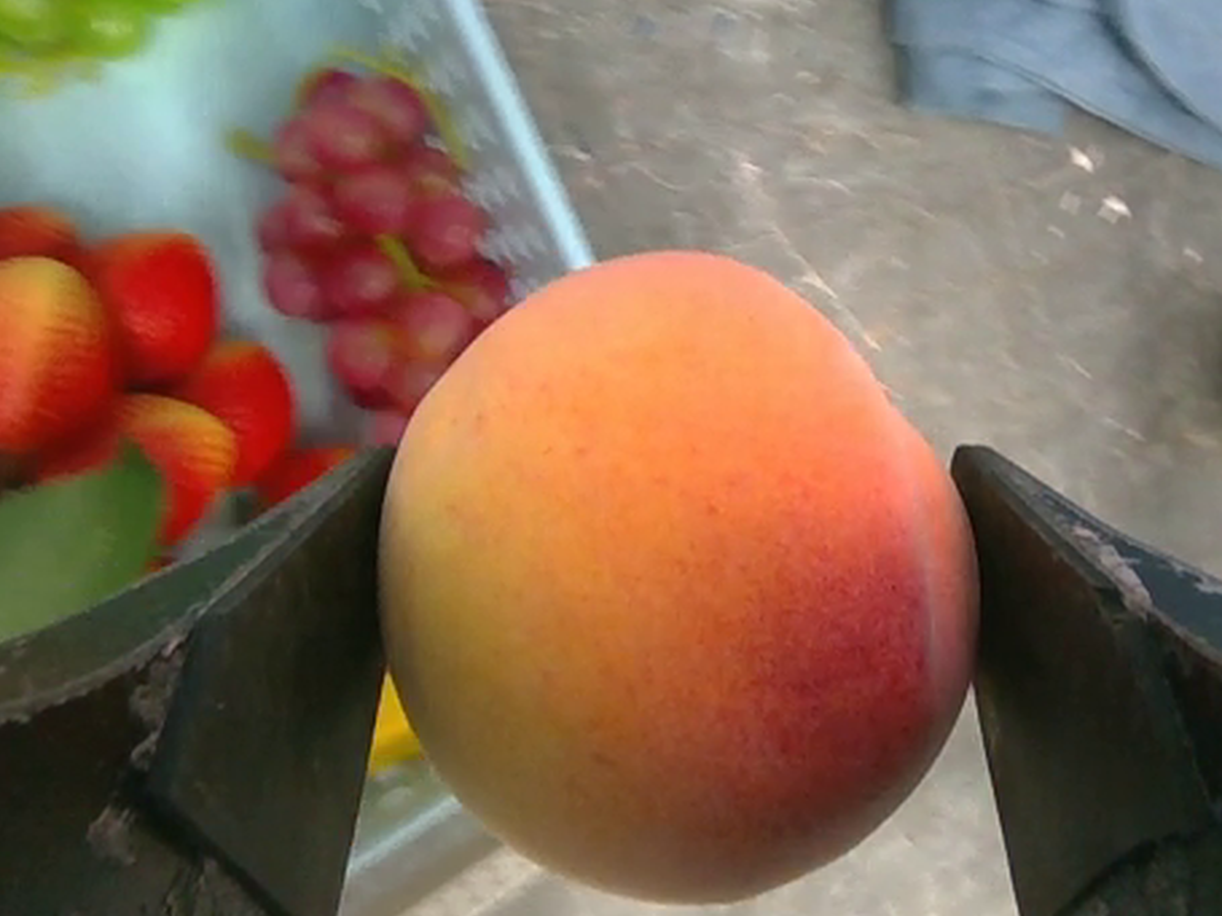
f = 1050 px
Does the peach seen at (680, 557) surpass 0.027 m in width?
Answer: yes
